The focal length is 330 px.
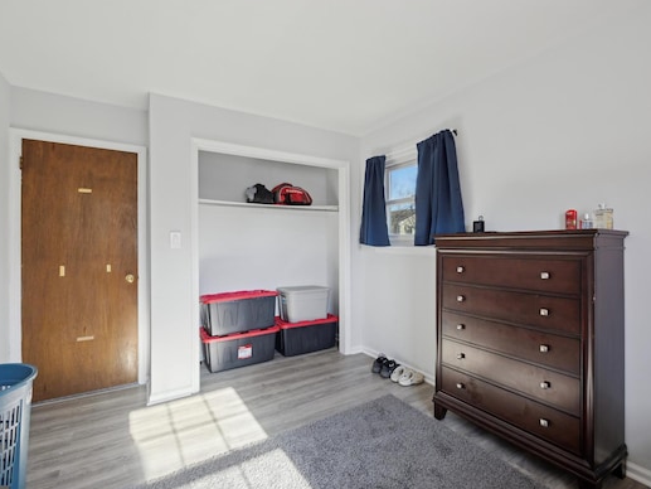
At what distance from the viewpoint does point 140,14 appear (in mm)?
1767

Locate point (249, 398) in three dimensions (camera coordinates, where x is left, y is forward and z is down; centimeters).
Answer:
(60, 263, 123)

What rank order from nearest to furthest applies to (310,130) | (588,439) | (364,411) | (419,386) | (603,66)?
(588,439) < (603,66) < (364,411) < (419,386) < (310,130)

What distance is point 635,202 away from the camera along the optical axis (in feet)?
5.60

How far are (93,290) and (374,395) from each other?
246cm

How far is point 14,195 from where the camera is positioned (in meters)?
2.46

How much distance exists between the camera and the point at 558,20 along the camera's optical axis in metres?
1.83

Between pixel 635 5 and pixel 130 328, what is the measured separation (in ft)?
13.1

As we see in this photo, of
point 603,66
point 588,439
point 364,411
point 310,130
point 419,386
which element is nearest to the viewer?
point 588,439

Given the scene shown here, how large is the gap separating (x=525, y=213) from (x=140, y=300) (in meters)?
3.11

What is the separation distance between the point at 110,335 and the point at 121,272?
1.76 feet

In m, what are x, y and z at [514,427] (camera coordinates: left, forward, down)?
(-1.05, 1.84, 1.02)

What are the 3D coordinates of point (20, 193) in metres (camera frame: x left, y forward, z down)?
(2.30, 2.49, -0.38)

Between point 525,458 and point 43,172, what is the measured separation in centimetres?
385

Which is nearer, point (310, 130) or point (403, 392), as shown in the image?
point (403, 392)

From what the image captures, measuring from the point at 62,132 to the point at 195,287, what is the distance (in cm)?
161

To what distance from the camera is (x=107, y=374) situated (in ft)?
9.19

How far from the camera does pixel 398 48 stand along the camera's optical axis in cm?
209

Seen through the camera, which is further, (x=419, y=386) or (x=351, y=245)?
(x=351, y=245)

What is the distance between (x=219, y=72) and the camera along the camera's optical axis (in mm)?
2355

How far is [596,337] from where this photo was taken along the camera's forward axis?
5.05 feet

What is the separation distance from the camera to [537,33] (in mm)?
1945

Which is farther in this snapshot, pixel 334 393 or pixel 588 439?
pixel 334 393
